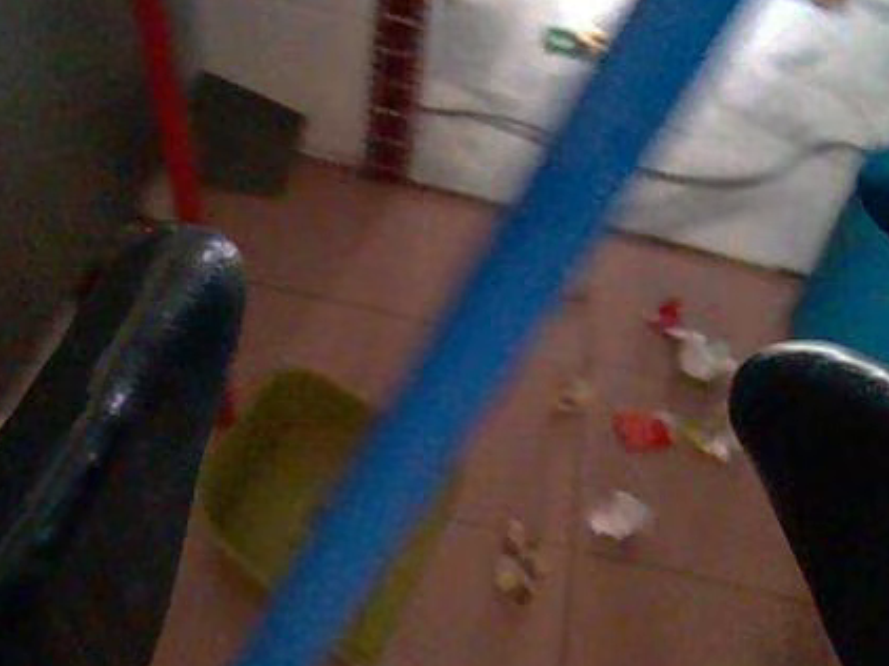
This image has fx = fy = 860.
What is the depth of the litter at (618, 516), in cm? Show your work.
Real size ≈ 6.9 cm
Edge pixels: (597, 505), (649, 532)
Size in the image = √((649 − 597)² + (532 − 505)²) = 59 px
Distance = focal length × real size / size in the image = 860 × 6.9 / 59 = 100.6 cm
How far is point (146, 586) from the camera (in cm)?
7.8
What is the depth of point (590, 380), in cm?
112.8
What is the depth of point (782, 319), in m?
1.25
